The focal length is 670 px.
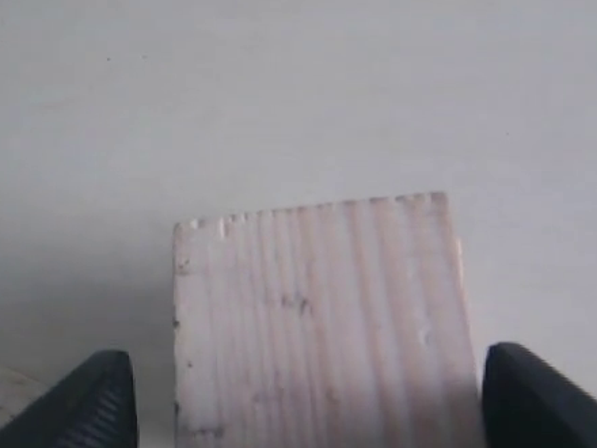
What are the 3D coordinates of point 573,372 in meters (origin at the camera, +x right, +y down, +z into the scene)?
(0.116, 0.063, 0.286)

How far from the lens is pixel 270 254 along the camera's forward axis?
11.6cm

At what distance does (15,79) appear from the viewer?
1.151ft

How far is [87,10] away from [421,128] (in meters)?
0.188

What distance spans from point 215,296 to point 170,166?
0.223 m

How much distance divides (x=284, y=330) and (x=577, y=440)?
0.154 ft

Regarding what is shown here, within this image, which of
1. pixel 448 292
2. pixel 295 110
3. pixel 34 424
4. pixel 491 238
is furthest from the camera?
pixel 295 110

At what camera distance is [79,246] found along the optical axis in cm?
32.3

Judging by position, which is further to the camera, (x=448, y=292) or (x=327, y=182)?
(x=327, y=182)

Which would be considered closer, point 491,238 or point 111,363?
point 111,363

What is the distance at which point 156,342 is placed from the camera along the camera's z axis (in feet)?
1.008

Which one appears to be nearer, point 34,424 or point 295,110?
point 34,424

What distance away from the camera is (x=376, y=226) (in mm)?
115

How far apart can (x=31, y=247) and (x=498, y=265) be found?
220mm

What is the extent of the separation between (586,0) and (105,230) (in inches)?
10.29

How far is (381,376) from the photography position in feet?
0.355

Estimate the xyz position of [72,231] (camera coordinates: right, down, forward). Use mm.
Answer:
(-109, 4, 326)

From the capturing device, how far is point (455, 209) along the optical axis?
12.17 inches

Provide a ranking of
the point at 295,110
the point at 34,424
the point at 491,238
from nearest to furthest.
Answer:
the point at 34,424 → the point at 491,238 → the point at 295,110

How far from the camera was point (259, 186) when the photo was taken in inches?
12.66

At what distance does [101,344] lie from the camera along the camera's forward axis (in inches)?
12.21

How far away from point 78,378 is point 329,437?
0.132 ft

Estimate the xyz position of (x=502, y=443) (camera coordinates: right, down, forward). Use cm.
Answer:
(3.3, 3.6, 11.1)
